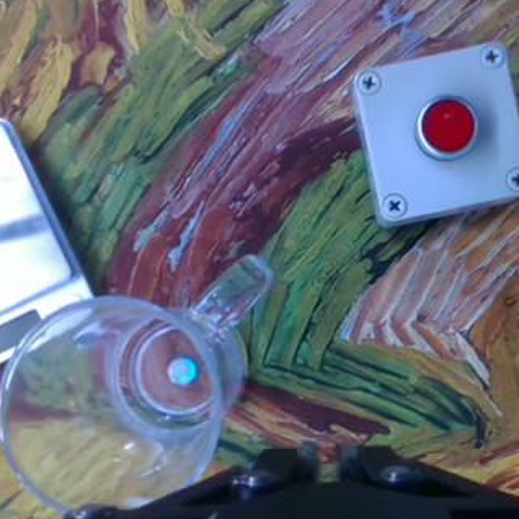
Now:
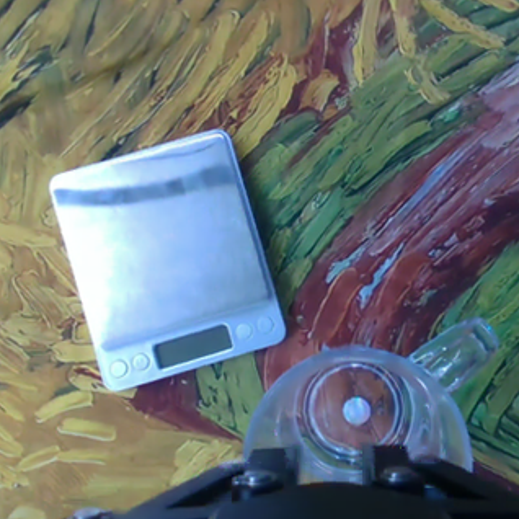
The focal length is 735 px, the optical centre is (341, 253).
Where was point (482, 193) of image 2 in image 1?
[273, 139]
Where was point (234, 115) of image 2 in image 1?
[17, 102]
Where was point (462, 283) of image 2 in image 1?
[267, 229]
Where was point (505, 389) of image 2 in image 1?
[324, 324]
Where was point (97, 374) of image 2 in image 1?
out of view
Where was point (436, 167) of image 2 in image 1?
[225, 121]
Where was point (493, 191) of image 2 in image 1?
[284, 136]
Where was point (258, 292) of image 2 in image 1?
[62, 272]
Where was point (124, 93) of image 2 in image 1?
out of view
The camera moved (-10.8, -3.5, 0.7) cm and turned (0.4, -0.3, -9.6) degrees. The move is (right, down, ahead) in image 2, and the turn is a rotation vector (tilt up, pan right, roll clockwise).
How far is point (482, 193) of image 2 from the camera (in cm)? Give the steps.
Match in image 1: (273, 139)
Lens distortion: small
Without the rotation = (273, 139) rotated by (-0.4, 0.3, 9.6) degrees = (296, 135)
Disparity in x = 296 - 482 = -186 px
Pixels from centre = 296 - 341 = -45 px
Depth = (focal length · move right - pixels from centre · move ahead) / disparity = (735 · (-10.8) - (-45) · 0.7) / (-186) = (-7938 - (-31.5)) / (-186) = -7906.5 / (-186) = 42.5 cm
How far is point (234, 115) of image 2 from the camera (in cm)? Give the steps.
Match in image 1: (17, 102)
Lens distortion: small
Without the rotation = (17, 102) rotated by (-0.4, 0.3, 9.6) degrees = (51, 56)
Disparity in x = 51 - 234 = -183 px
Pixels from centre = 51 - 341 = -290 px
Depth = (focal length · move right - pixels from centre · move ahead) / disparity = (735 · (-10.8) - (-290) · 0.7) / (-183) = (-7938 - (-203)) / (-183) = -7735 / (-183) = 42.3 cm
